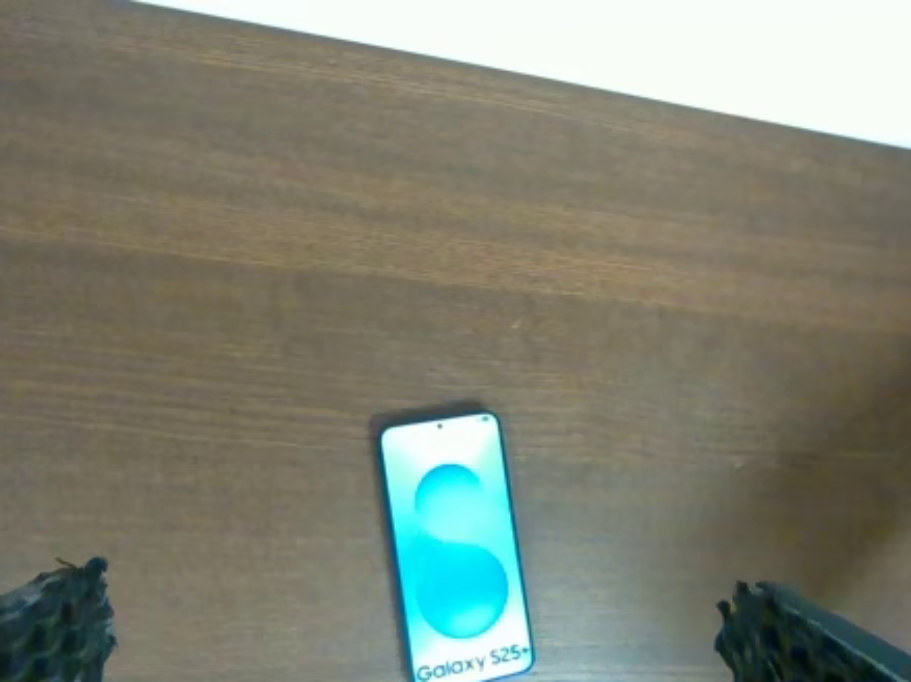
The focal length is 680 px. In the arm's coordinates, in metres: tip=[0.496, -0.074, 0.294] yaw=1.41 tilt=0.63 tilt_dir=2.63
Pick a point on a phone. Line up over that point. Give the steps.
Phone: pixel (440, 455)
Spot straight below the gripper: (297, 500)
Error right in the image: about 0.081 m
Error up in the image: about 0.026 m
Image right, in the arm's axes = (cos(yaw), sin(yaw)) = (cos(1.41), sin(1.41)) = (0.160, 0.987)
Image up, in the arm's axes = (-sin(yaw), cos(yaw)) = (-0.987, 0.160)
Move = error right * image right + error up * image up = 0.081 * (0.160, 0.987) + 0.026 * (-0.987, 0.160) = (-0.013, 0.084) m
Target = tip + move = (0.496, -0.074) + (-0.013, 0.084) = (0.483, 0.010) m
Distance to move = sqrt((-0.013)^2 + 0.084^2) = 0.085 m
Lined up before the move (within 0.02 m)? 0.085 >= 0.02, so no
